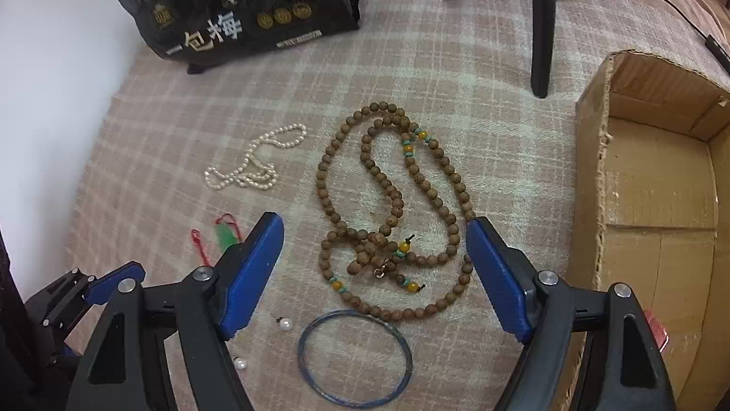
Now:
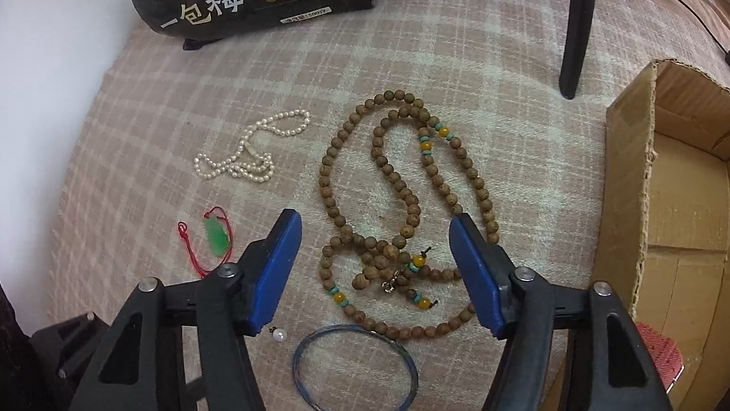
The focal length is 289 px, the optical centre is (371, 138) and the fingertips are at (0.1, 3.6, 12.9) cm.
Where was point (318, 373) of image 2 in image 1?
[321, 358]
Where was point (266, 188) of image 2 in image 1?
[270, 194]
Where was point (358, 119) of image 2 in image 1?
[348, 129]
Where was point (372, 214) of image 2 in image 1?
[363, 211]
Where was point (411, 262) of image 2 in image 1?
[397, 250]
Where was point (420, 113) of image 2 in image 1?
[401, 121]
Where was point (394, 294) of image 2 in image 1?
[385, 280]
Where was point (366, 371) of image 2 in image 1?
[364, 353]
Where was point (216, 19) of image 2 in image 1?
[218, 45]
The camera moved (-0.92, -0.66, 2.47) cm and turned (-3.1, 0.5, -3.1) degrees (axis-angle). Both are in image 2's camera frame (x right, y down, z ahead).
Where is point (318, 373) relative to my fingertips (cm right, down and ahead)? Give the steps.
Same point in image 1: (321, 358)
Lens distortion: too large to triangulate
Estimated depth ≈ 12.4 cm
Right of the camera ≈ -3.1 cm
Down from the camera ≈ 13.5 cm
From the fingertips = (right, down, depth) - fingertips = (-3.1, 13.5, 12.4) - (0.1, 3.6, 12.9) = (-3.2, 9.9, -0.5) cm
Would closing now pinch that exact spot? no
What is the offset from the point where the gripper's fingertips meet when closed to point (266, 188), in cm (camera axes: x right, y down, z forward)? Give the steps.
Same point in image 1: (270, 194)
Lens distortion: small
With the camera's turn undone = (270, 194) rotated by (3.1, -0.5, 3.1) degrees = (266, 173)
Parallax in y = 173 - 188 = -15 px
Pixels from centre = 173 - 138 = 35 px
Depth = (focal length · move down - pixels from centre · move ahead) / parallax = (289 · (-0.66) - 35 · 2.47) / (-15) = (-190.74 - 86.45) / (-15) = -277.19 / (-15) = 18.5 cm
Right of the camera ≈ -7.1 cm
Down from the camera ≈ 3.4 cm
From the fingertips = (right, down, depth) - fingertips = (-7.1, 3.4, 18.5) - (0.1, 3.6, 12.9) = (-7.2, -0.2, 5.6) cm
Would closing now pinch that exact spot? no
